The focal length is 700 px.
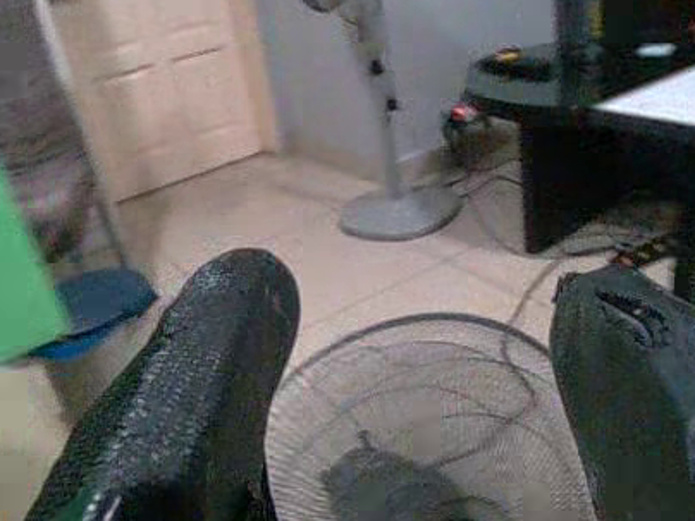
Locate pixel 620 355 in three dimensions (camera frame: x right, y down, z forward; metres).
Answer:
(0.030, 0.010, 0.077)

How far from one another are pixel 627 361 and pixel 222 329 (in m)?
0.04

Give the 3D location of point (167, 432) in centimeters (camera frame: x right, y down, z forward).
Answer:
(-1.5, 1.5, 6.2)

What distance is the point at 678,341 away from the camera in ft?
0.23

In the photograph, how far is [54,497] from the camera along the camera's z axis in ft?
0.20

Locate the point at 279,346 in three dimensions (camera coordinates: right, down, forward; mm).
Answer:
(-8, 11, 89)

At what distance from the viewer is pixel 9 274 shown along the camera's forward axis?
1.267 feet

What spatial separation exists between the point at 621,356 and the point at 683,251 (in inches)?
23.46

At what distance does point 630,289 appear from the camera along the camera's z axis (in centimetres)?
8.5

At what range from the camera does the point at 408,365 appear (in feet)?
2.10

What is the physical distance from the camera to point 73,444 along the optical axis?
0.210ft

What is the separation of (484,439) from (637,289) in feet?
1.88

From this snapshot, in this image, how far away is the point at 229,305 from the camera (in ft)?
0.26

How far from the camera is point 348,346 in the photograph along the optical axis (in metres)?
0.63

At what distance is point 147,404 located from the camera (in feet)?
0.21
